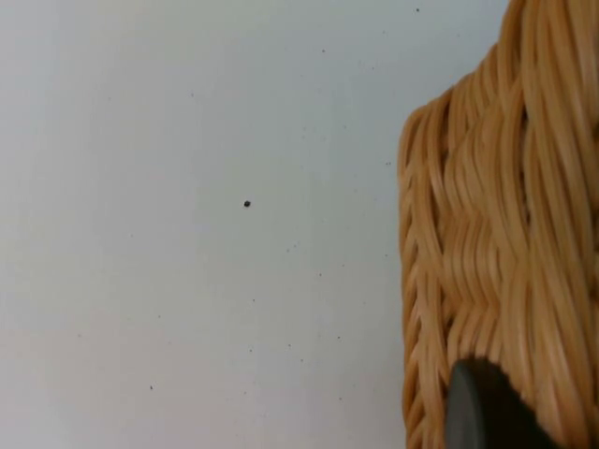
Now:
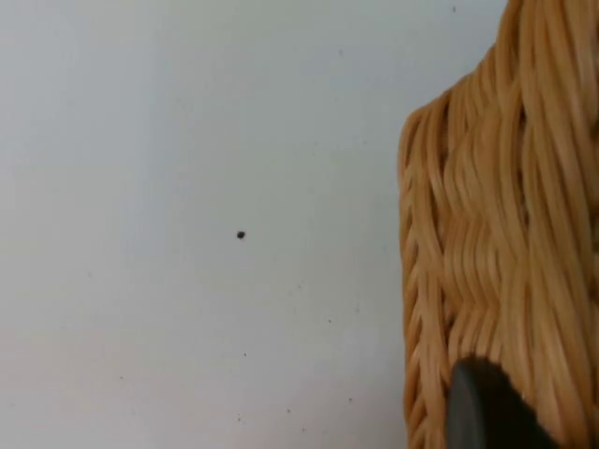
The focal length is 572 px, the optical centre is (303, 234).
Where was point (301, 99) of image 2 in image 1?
[288, 83]
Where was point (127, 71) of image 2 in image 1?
[143, 63]
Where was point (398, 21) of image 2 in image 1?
[369, 14]
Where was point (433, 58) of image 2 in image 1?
[400, 45]
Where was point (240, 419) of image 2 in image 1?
[244, 346]
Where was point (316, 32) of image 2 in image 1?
[299, 25]
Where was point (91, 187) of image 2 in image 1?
[117, 159]
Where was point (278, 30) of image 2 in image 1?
[267, 25]
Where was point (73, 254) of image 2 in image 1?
[105, 214]
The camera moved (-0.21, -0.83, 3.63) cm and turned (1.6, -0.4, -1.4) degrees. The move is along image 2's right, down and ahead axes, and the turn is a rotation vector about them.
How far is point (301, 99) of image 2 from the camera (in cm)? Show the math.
Match in image 1: (288, 83)
Lens distortion: small
Corrected for the turn = (288, 83) rotated by (-1.6, 0.4, 1.4) degrees = (296, 100)
Parallax in x = 296 − 301 = -5 px, too small to triangulate
Estimated depth ≈ 18.0 cm
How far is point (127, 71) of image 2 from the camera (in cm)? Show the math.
Match in image 1: (143, 63)
Lens distortion: small
Corrected for the turn = (143, 63) rotated by (-1.6, 0.4, 1.4) degrees = (153, 77)
Parallax in x = 153 − 127 = 26 px
Pixels from centre = 153 − 303 = -150 px
Depth = (focal length × move right − pixels from centre × move ahead) / parallax = (572 × (-0.21) − (-150) × 3.63) / 26 = (-120.12 − (-544.5)) / 26 = 424.38 / 26 = 16.3 cm
